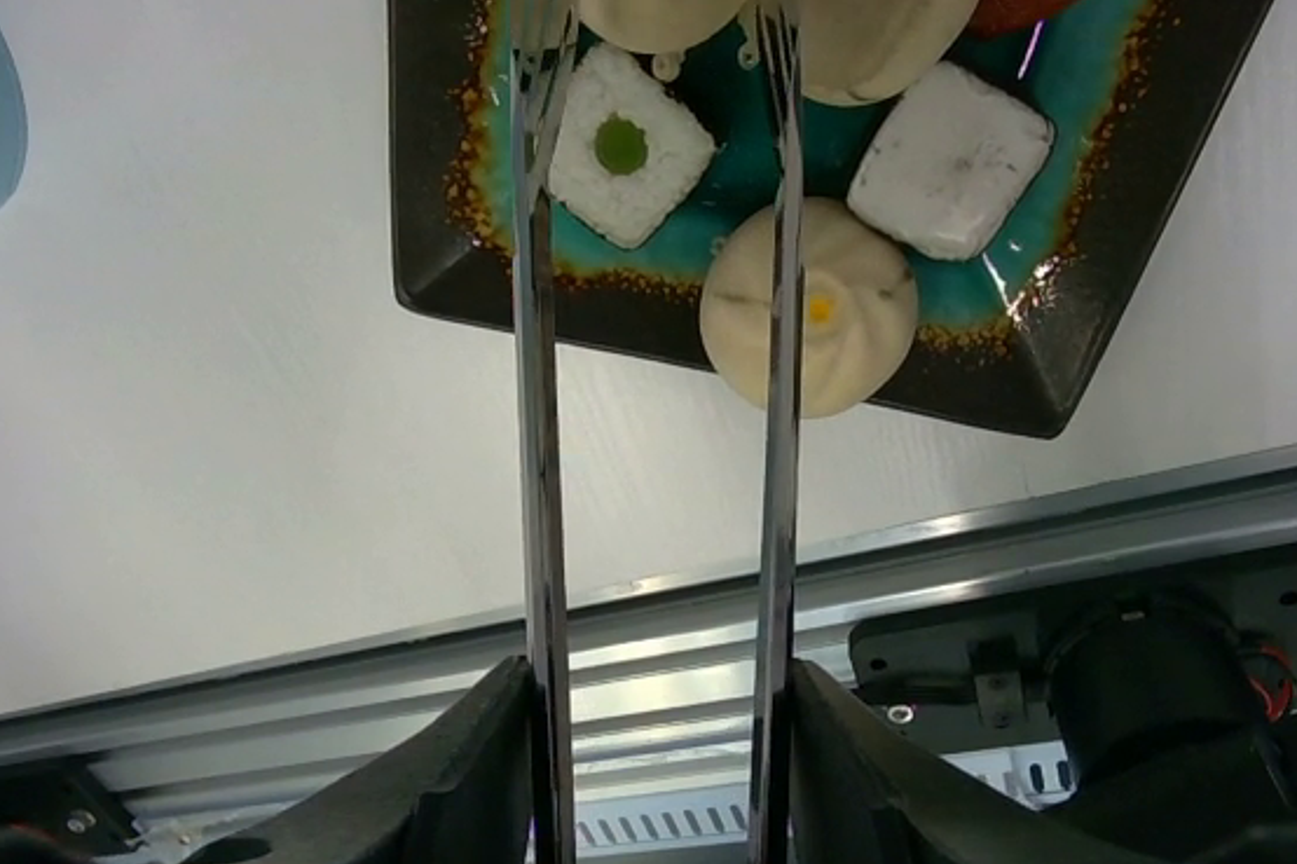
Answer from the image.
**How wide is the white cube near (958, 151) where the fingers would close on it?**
3.8 centimeters.

